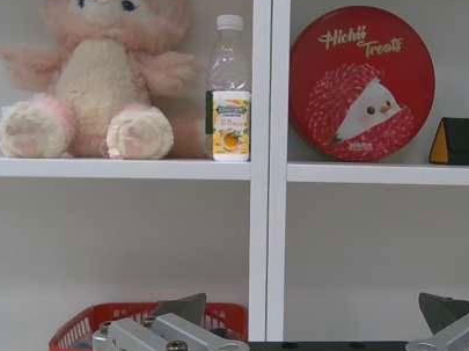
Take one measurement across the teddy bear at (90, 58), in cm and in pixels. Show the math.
True size ≈ 24.3 cm
Endpoints: (0, 58), (193, 60)
Size in the image = √((193 - 0)² + (60 - 58)²) = 193 px
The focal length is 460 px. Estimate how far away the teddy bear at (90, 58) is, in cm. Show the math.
Distance = focal length · true size / size in the image = 460 · 24.3 / 193 = 57.9 cm
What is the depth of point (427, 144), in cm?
71.9
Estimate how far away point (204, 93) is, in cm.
67.4
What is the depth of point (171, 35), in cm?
62.5
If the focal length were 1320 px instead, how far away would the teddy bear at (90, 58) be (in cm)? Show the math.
Distance = focal length · true size / size in the image = 1320 · 24.3 / 193 = 166.2 cm
